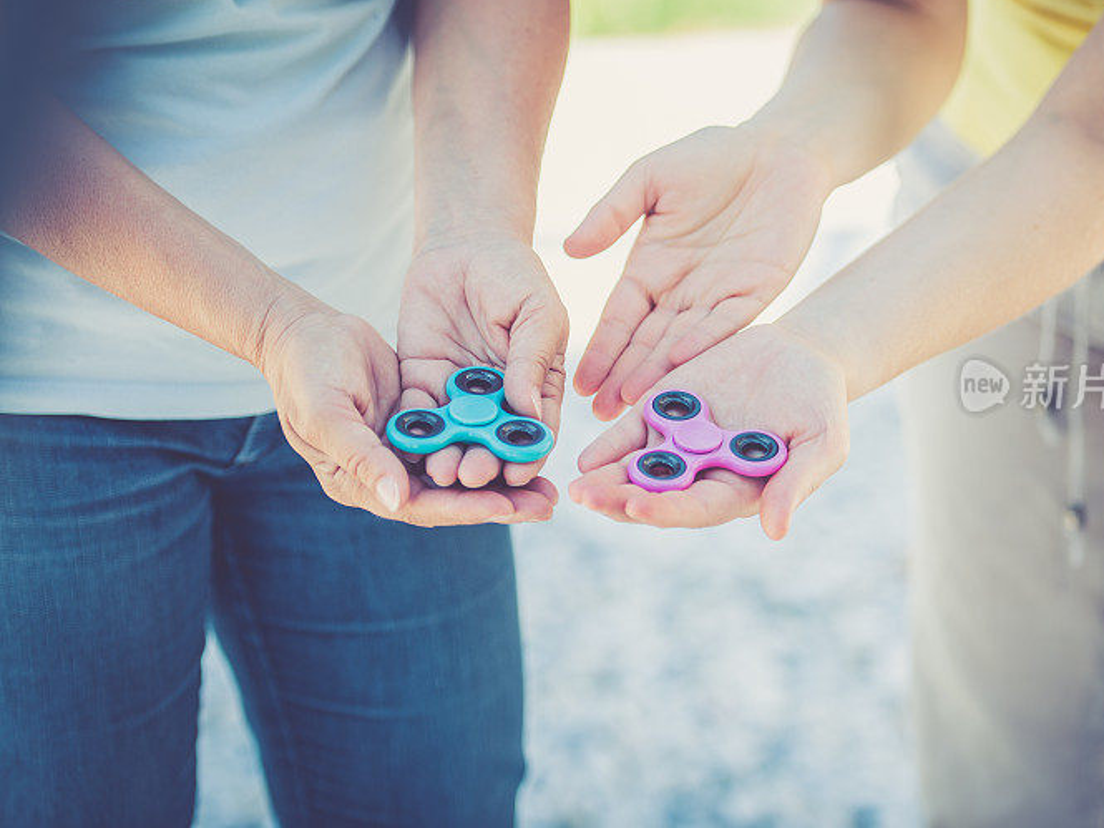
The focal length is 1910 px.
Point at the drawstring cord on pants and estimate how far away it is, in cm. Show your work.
Location: (1074, 410)
Endpoints: (1071, 287), (1074, 563)
Size in the image = sqrt((1074 - 1071)**2 + (563 - 287)**2) = 276 px
True size ~ 17.0 cm
Distance from the camera = focal length * true size / size in the image = 1910 * 17.0 / 276 = 117.6 cm
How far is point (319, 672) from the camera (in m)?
1.036
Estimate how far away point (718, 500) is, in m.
0.947
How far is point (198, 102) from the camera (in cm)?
96.4
